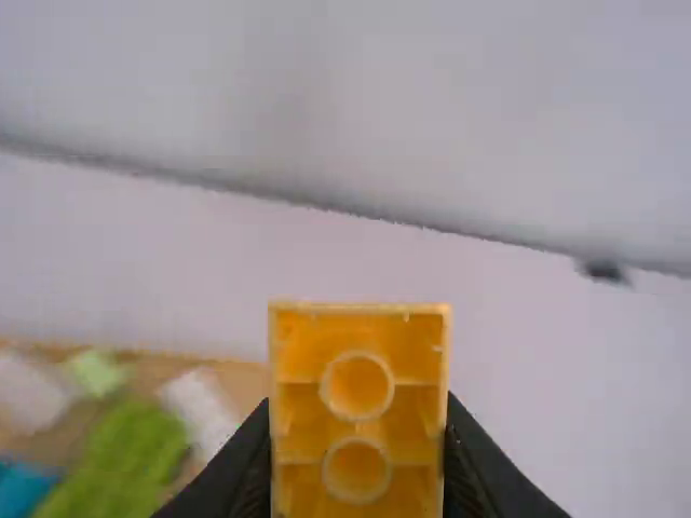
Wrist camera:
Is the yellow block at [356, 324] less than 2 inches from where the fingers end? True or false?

true

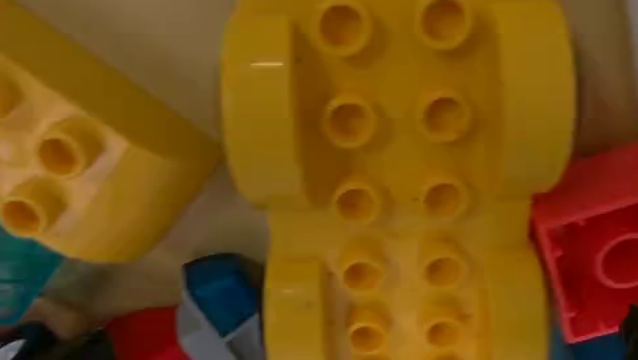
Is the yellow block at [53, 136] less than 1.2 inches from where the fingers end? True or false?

false

